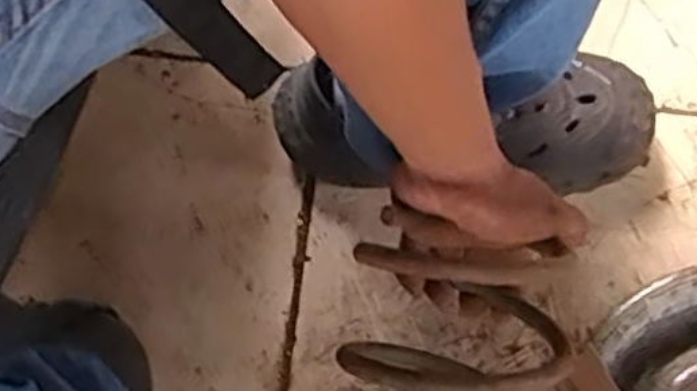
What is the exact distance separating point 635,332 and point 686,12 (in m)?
0.30

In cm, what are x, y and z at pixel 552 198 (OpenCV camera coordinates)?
(11.9, 0.3, 50.7)

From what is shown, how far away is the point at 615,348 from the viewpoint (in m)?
0.61

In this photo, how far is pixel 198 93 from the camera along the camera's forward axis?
2.357 ft

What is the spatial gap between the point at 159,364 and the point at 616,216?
0.38 m

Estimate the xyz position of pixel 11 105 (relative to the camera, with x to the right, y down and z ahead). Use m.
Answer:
(-0.152, -0.039, 0.397)

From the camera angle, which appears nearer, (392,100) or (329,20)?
(329,20)

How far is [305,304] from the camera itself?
2.176 feet

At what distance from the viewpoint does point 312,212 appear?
2.258 ft

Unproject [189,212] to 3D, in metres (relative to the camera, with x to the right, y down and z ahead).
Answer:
(-0.127, 0.015, 0.690)

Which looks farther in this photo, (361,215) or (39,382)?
(361,215)

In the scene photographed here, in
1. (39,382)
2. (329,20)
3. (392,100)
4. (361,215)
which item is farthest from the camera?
(361,215)

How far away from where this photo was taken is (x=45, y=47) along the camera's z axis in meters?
0.38

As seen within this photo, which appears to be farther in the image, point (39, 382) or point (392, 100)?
point (39, 382)

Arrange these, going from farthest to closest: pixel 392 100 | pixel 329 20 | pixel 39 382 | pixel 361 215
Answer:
pixel 361 215, pixel 39 382, pixel 392 100, pixel 329 20

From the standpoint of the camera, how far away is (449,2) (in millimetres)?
392

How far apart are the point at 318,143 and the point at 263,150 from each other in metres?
0.07

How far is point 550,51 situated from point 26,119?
0.29m

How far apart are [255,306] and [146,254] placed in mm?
96

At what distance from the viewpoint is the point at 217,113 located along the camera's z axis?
0.71 m

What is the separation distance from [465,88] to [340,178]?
24.2 cm

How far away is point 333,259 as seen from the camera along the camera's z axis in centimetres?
67.4

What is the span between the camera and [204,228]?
687mm
